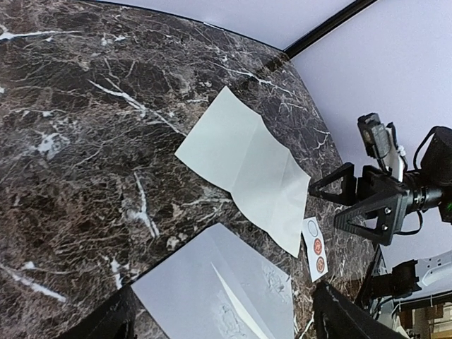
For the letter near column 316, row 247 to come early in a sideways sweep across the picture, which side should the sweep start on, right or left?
right
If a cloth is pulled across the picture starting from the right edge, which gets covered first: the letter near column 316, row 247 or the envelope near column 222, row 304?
the letter
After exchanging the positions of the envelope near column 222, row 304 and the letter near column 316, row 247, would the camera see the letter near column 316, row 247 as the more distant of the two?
no
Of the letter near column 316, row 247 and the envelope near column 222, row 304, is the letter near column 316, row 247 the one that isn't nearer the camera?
yes
